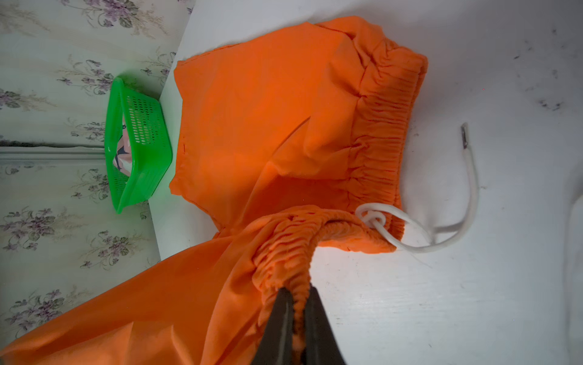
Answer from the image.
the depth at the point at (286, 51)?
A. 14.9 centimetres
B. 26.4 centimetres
B
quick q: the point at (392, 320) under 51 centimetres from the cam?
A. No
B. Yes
B
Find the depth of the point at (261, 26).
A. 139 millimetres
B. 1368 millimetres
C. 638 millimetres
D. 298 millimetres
D
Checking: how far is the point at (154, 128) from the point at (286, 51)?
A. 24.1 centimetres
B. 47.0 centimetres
B
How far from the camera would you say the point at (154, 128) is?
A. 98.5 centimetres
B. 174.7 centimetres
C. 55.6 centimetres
C
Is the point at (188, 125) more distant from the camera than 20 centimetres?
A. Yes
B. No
A
